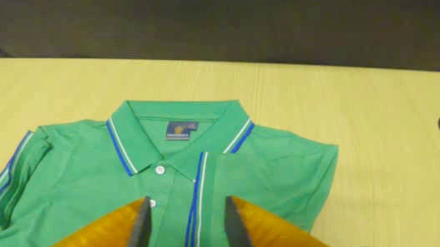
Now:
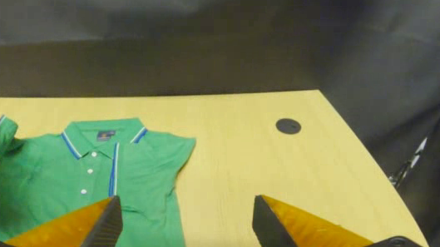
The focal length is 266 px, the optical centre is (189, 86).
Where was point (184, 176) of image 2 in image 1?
[320, 224]
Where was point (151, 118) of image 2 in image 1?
[260, 102]
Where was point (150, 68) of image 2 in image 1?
[261, 20]
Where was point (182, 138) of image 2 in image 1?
[315, 145]
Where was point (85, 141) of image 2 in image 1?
[145, 141]
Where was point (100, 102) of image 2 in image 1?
[175, 70]
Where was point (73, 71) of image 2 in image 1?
[135, 21]
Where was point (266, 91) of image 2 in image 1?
[412, 71]
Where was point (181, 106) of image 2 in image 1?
[304, 84]
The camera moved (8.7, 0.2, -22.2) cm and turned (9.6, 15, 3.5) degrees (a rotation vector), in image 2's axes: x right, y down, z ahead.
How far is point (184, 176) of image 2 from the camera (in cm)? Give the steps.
Same point in image 1: (320, 224)
Lens distortion: too large to triangulate
Depth by eye ≈ 41.1 cm
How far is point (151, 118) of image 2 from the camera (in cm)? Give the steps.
Same point in image 1: (260, 102)
Lens distortion: too large to triangulate
Depth by eye ≈ 56.6 cm
